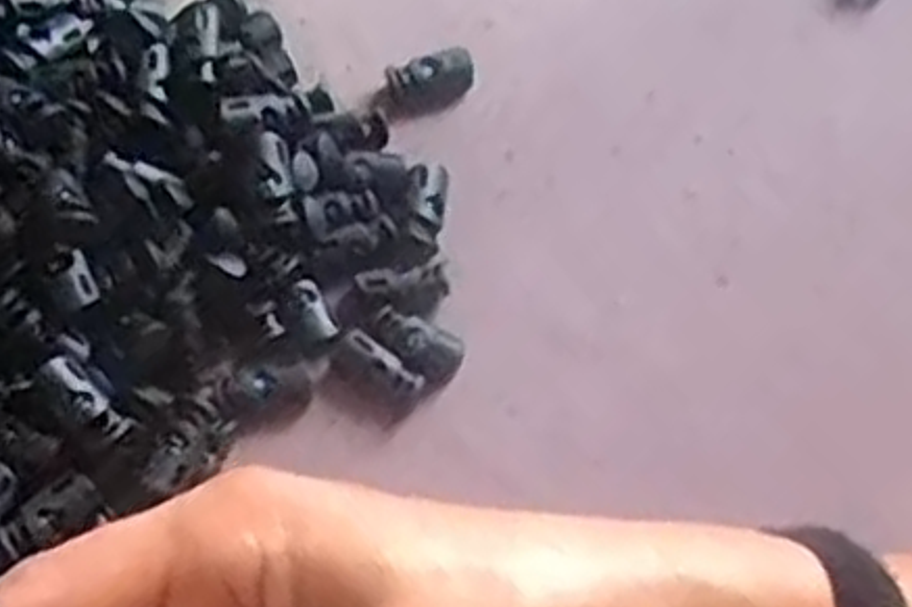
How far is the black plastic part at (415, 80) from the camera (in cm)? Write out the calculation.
Edges: (368, 103), (474, 72)
Real size: about 3.5 cm
Size in the image = sqrt((474 - 368)^2 + (103 - 72)^2) = 110 px
Focal length: about 1310 px
Depth = focal length * real size / size in the image = 1310 * 3.5 / 110 = 41.7 cm
